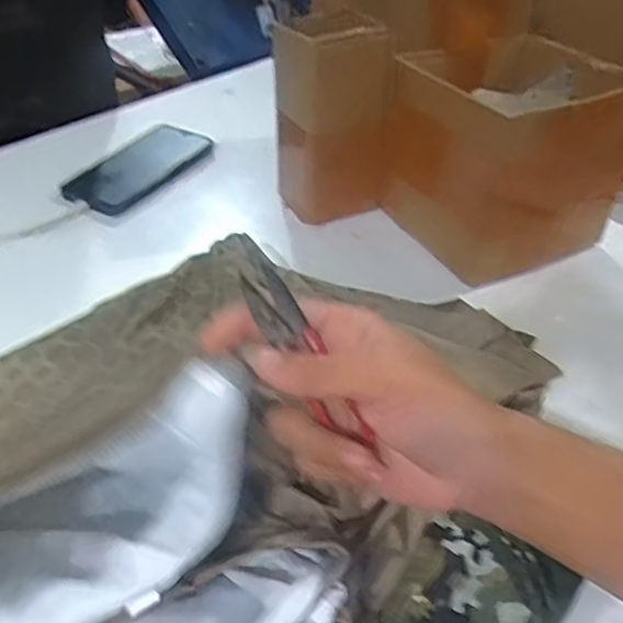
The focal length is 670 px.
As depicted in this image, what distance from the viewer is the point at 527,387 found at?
458mm

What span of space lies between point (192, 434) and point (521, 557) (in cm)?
19.3

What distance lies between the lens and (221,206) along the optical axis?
29.45 inches

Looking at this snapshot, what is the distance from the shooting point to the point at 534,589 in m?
0.336

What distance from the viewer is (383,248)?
63.7 cm

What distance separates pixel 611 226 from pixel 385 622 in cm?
46.2

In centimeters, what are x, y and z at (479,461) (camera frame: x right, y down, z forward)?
(7.6, 6.8, 30.3)

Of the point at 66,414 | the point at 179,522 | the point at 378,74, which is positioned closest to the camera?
the point at 179,522

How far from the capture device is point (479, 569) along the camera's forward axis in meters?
0.366

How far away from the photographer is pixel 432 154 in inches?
22.16

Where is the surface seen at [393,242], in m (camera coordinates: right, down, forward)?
(0.078, -0.066, 0.637)

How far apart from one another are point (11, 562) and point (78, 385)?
14.6cm

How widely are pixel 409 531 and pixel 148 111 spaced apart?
2.089 ft

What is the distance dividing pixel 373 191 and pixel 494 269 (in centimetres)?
14.8

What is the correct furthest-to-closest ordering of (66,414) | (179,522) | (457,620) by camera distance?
1. (66,414)
2. (457,620)
3. (179,522)

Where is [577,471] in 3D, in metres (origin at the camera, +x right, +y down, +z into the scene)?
(0.124, 0.075, 0.312)

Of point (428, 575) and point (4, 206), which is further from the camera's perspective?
point (4, 206)

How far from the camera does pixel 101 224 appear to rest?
2.109ft

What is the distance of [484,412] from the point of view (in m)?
0.310

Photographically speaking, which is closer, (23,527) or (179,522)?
(179,522)

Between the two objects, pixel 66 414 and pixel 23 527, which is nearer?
pixel 23 527

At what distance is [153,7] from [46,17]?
38.3cm

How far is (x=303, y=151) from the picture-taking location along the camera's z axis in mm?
625
